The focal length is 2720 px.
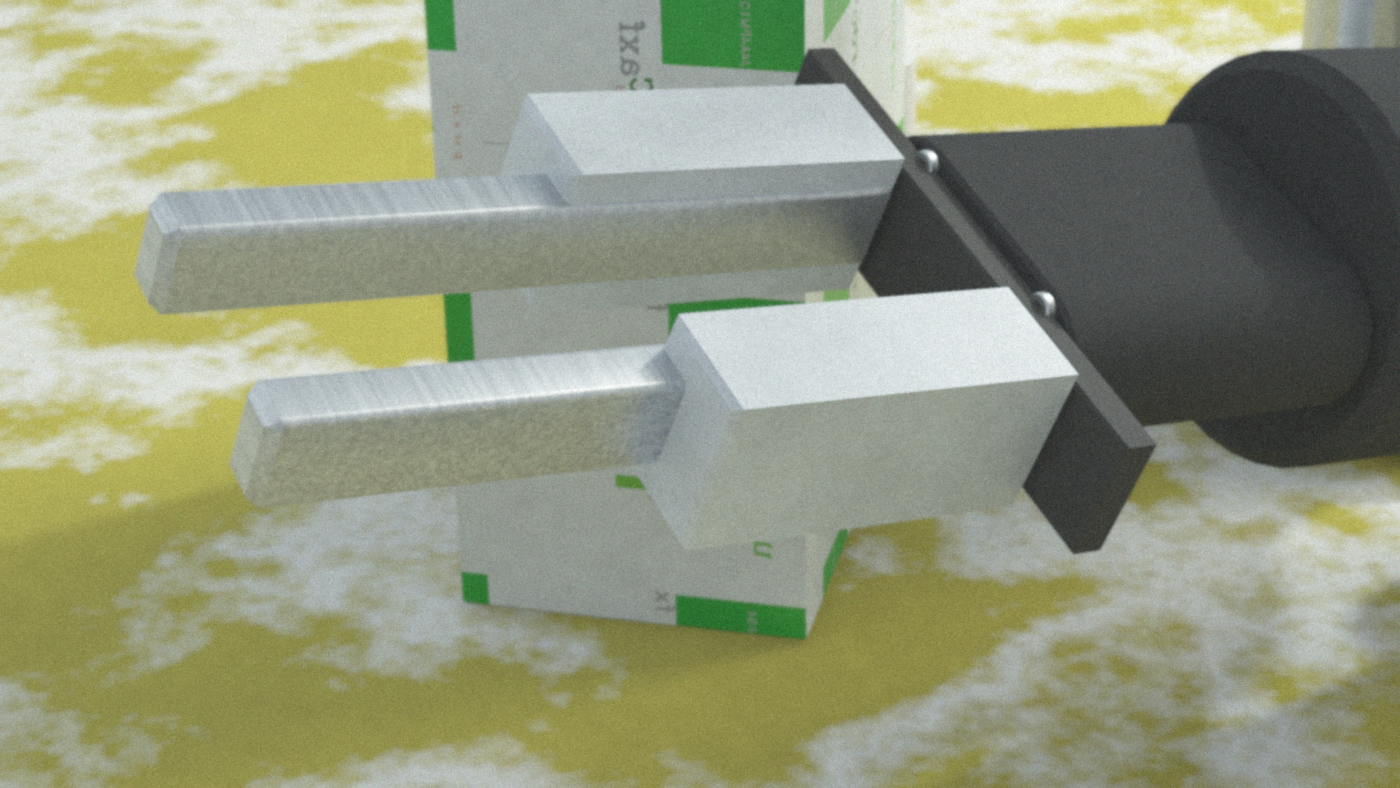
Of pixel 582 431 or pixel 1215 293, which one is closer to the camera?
pixel 582 431

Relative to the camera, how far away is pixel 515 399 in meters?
0.346

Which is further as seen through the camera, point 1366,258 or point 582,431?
point 1366,258

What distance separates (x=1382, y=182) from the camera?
41.9 centimetres

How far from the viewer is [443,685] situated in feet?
1.623

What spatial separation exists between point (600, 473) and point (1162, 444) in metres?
0.139

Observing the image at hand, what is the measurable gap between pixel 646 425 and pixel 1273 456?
131 mm

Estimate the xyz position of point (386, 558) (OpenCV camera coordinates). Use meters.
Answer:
(-0.062, 0.033, 0.538)

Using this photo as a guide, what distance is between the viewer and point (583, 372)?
0.354 meters

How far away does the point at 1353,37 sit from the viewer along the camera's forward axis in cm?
55.0

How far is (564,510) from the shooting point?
19.93 inches

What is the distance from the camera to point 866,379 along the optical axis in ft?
1.191

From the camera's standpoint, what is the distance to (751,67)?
1.508 ft

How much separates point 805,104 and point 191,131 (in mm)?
386

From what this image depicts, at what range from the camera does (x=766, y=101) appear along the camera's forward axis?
0.410m

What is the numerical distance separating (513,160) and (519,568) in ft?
0.450

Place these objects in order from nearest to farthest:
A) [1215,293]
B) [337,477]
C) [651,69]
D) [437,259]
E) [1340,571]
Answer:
[337,477] → [437,259] → [1215,293] → [651,69] → [1340,571]

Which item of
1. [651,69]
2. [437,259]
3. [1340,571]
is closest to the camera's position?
[437,259]

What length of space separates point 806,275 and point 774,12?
0.059 m

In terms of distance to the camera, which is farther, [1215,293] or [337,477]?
[1215,293]

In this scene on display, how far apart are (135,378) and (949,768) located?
23.6 centimetres

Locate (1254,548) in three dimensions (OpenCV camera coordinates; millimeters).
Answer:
(109, 30, 535)

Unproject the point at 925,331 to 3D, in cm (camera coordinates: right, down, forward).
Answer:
(3.1, -0.9, 37.6)
